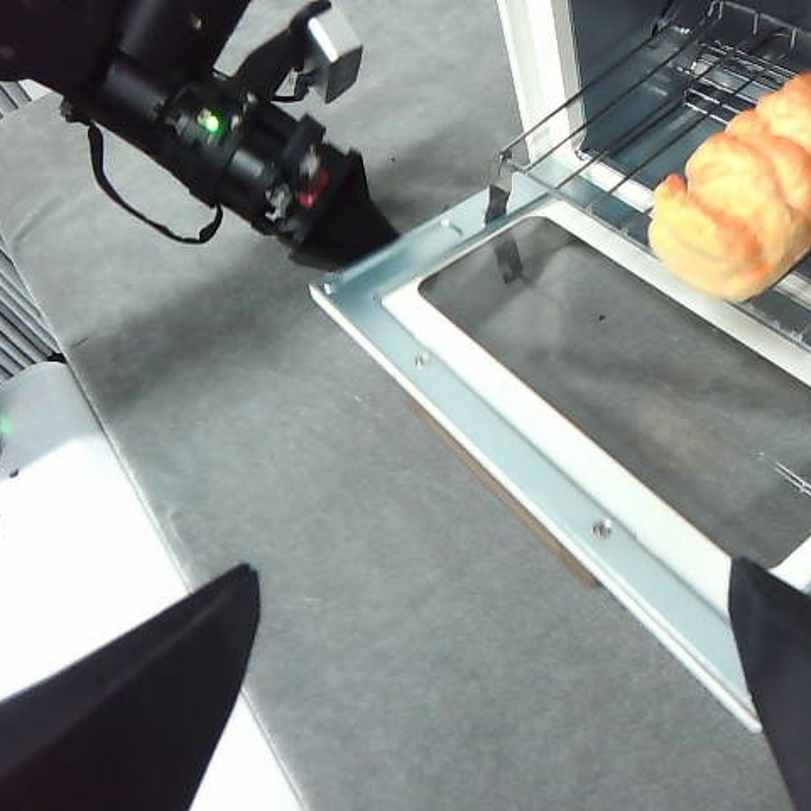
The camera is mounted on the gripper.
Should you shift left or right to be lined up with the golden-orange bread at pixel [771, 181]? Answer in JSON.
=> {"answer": "right"}
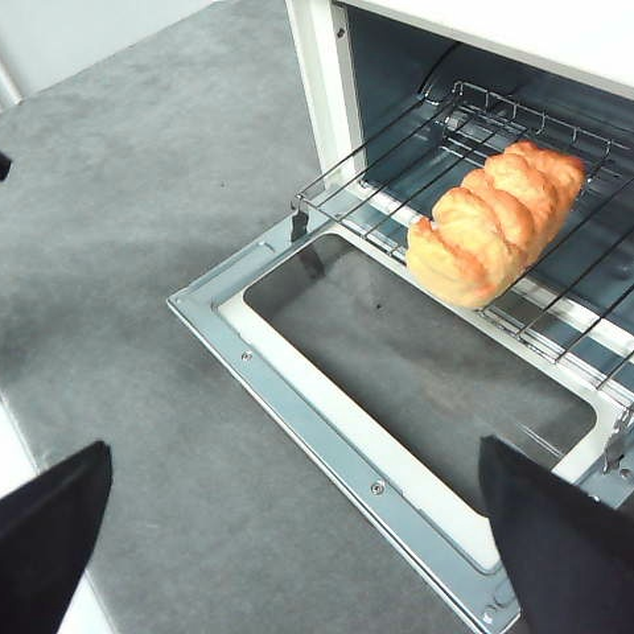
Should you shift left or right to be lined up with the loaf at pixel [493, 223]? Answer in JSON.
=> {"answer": "right"}
